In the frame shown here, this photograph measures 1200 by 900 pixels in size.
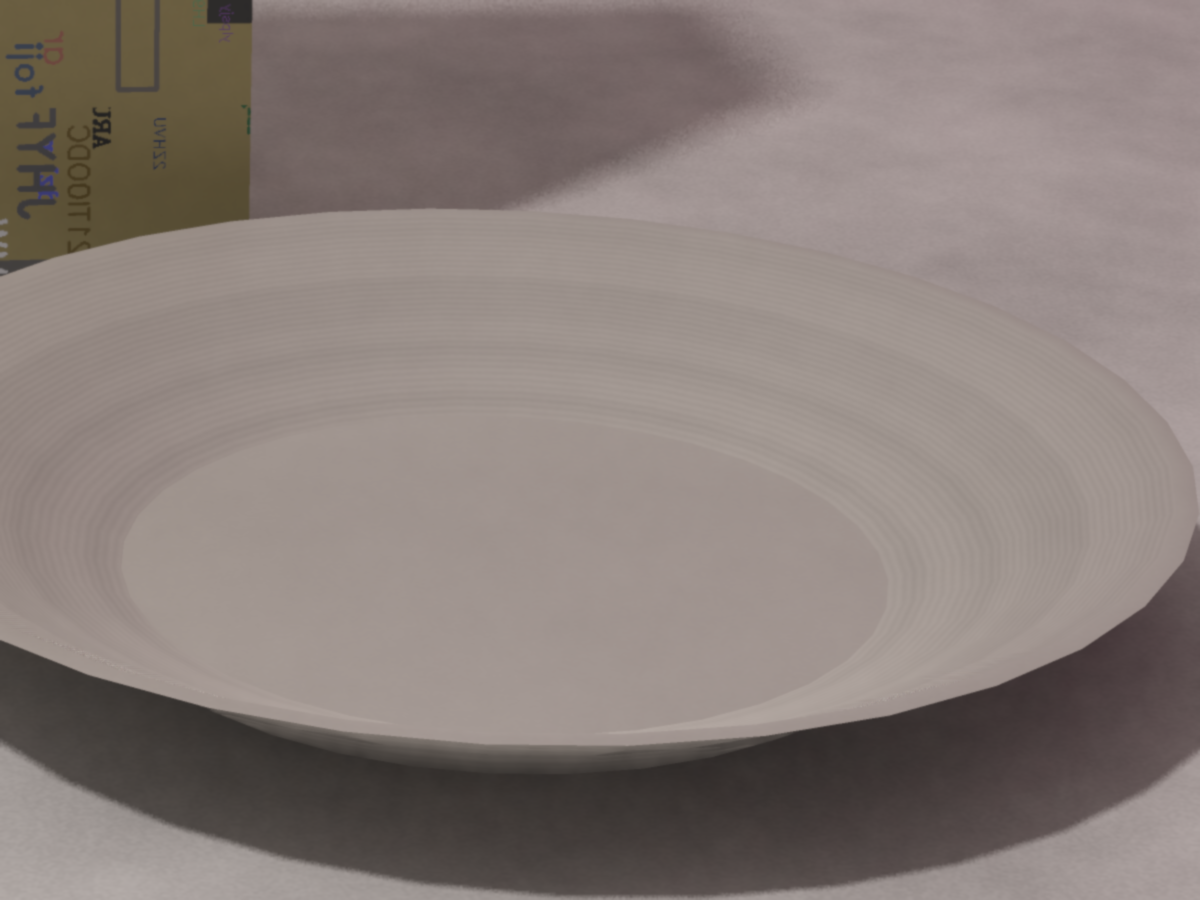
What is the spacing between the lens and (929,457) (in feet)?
1.787

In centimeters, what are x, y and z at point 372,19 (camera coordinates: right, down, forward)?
(-4.8, -9.1, 78.1)

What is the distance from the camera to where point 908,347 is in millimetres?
565

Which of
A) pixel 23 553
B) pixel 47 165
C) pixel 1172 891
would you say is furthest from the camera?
pixel 47 165

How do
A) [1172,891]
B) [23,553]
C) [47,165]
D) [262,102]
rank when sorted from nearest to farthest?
[1172,891], [23,553], [47,165], [262,102]

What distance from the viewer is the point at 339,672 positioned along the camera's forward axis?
48.3cm

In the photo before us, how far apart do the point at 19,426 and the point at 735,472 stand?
106 mm

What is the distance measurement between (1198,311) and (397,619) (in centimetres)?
19.9

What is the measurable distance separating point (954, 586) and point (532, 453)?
0.077m

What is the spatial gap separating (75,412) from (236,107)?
0.257 ft

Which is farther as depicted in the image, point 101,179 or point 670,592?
point 101,179

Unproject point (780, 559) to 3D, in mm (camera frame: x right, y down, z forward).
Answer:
(26, 16, 524)

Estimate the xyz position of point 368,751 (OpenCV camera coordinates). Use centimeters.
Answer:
(-2.9, 3.8, 46.2)

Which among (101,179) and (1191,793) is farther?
(101,179)

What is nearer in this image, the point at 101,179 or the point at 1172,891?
the point at 1172,891

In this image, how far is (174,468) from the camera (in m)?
0.541

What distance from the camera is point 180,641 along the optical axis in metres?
0.489

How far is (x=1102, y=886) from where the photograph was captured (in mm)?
448

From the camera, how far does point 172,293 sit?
570mm

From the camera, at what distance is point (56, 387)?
54.3 cm

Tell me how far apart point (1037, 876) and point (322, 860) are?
8.7 centimetres

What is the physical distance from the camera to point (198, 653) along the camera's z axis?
48.6 centimetres

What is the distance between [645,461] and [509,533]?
0.115 feet
